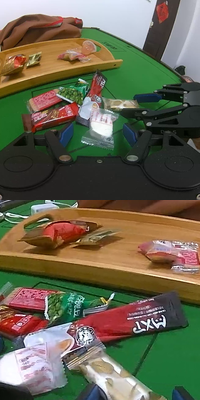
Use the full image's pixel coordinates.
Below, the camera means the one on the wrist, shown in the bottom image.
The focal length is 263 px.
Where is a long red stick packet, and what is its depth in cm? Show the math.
Location: (134, 322)
Edges: (101, 311), (107, 341)
Apparent span = √((107 - 101)² + (341 - 311)²) = 31 px
Physical span ≈ 2.6 cm
Depth = focal length × physical span / apparent span = 263 × 2.6 / 31 = 22.1 cm
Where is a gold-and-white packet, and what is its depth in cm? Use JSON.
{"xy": [118, 384], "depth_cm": 16.0}
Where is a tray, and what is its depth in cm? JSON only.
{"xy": [106, 268], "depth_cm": 27.4}
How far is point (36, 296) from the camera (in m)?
0.260
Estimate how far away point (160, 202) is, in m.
0.464
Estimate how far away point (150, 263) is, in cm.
32.6
